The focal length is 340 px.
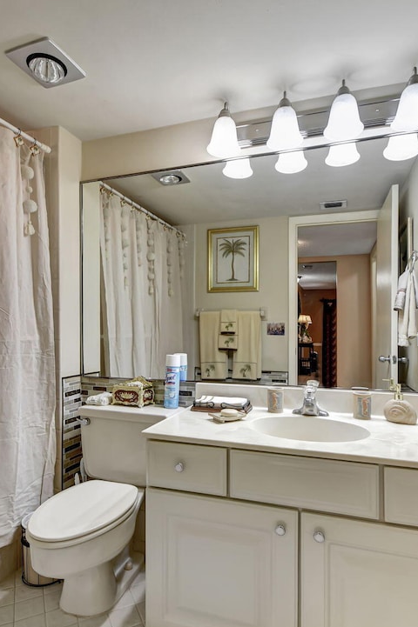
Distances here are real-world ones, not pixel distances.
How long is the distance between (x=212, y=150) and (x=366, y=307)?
0.94 meters

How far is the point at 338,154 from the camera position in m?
1.46

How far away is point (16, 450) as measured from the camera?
1534mm

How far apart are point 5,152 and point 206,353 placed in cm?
124

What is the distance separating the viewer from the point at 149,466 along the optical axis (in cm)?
118

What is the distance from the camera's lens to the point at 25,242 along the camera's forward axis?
5.61 ft

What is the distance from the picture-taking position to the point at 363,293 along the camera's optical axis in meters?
1.42

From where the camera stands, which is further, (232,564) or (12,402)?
(12,402)

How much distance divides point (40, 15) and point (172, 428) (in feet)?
4.65

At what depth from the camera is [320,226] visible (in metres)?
1.50

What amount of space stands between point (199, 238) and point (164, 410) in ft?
2.76

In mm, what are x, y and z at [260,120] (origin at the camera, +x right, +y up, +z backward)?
(233, 828, -1574)

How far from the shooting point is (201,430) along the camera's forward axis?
3.88 ft

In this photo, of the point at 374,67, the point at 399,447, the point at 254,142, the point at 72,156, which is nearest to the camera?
the point at 399,447

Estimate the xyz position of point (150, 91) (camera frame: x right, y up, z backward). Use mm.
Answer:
(-234, 907, -1553)

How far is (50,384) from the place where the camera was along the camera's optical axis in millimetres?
1714

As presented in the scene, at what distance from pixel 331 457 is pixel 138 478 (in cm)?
101

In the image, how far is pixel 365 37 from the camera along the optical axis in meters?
1.22

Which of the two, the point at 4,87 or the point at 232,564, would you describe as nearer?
the point at 232,564

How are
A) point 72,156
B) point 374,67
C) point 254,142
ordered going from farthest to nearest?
point 72,156
point 254,142
point 374,67

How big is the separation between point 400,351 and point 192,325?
0.95 m

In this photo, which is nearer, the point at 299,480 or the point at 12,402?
the point at 299,480

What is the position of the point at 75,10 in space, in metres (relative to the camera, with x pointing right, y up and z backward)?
(-0.41, 0.94, -1.22)
